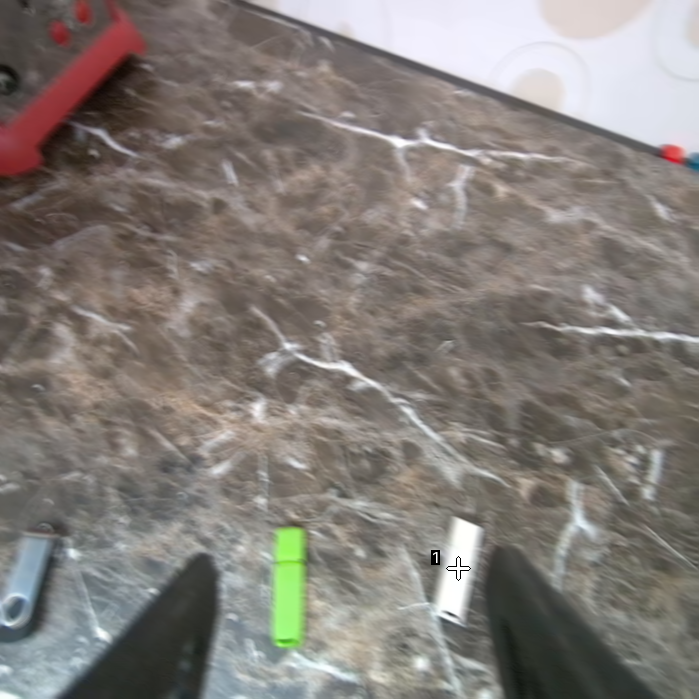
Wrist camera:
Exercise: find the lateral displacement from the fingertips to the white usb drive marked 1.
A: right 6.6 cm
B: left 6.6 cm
A
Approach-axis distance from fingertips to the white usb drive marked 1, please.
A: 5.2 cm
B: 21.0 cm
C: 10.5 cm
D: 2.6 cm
C
